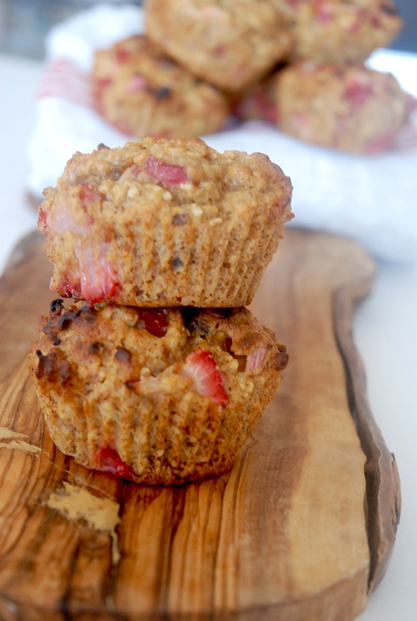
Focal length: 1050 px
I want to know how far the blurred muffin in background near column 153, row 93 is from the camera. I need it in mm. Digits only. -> 480
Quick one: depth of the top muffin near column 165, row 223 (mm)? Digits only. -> 284
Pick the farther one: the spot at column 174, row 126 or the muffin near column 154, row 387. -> spot at column 174, row 126
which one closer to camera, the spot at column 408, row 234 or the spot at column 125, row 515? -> spot at column 125, row 515
